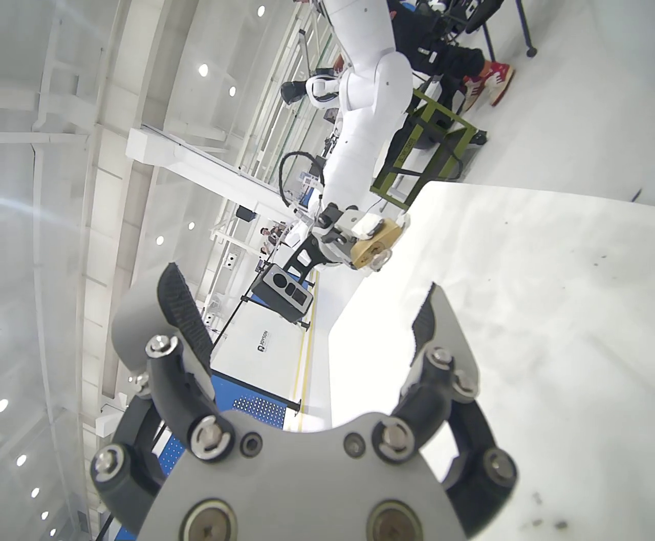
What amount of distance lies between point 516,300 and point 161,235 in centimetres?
503.5

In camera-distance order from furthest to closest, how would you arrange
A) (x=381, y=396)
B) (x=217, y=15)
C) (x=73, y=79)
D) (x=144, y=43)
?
(x=217, y=15), (x=144, y=43), (x=73, y=79), (x=381, y=396)

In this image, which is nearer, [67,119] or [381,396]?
[381,396]

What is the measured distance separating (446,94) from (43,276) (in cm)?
501.7

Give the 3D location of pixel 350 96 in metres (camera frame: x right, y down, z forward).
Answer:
(0.071, -0.309, 0.415)

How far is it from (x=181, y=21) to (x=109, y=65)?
45.42 inches

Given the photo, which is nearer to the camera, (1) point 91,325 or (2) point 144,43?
(2) point 144,43

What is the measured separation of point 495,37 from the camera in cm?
207.9

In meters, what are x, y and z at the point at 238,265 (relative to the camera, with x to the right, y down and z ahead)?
(-1.403, -0.167, 4.843)

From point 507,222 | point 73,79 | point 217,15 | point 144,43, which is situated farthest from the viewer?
point 217,15

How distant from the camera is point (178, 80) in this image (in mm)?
3354

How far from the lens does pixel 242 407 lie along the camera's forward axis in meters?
2.354

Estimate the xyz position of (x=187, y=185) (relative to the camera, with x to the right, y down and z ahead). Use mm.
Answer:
(-2218, -1594, 4385)

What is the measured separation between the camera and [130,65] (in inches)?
105.34

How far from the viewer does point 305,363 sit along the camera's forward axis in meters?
3.188

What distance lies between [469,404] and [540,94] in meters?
2.021

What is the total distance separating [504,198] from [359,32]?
342 millimetres

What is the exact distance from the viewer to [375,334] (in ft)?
1.883

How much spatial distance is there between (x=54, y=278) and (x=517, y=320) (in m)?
4.769

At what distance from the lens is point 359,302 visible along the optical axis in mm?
755

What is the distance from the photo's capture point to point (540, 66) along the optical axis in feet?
4.365

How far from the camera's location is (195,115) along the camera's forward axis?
155.67 inches

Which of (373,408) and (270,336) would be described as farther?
(270,336)
